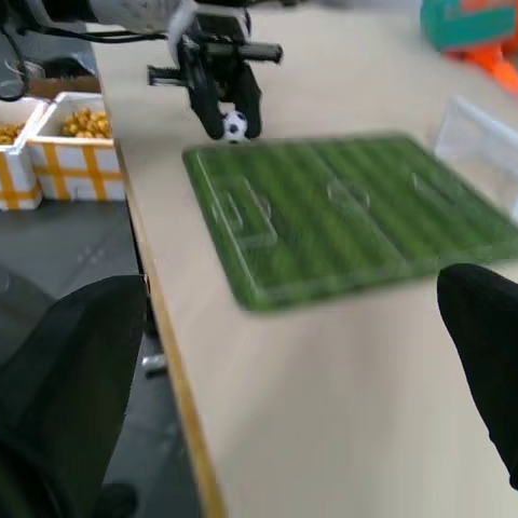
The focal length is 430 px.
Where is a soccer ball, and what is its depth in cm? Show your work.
Location: (235, 121)
Opposite edges: (235, 111), (235, 141)
Size in pixels = 141 - 111 = 30 px
True size ≈ 2.1 cm
Distance = focal length × true size / size in pixels = 430 × 2.1 / 30 = 30.1 cm
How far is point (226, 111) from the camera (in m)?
0.334
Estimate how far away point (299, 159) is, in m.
0.386
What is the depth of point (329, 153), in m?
0.399
